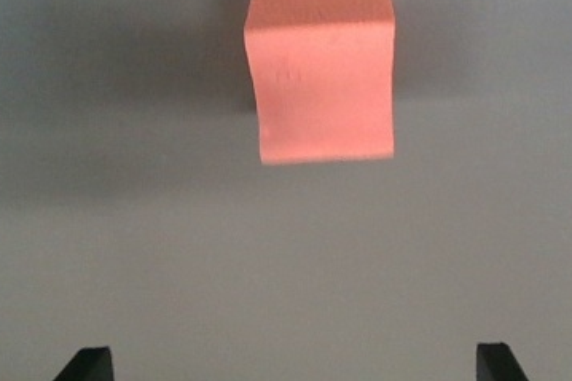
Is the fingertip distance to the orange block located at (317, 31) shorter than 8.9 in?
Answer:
yep
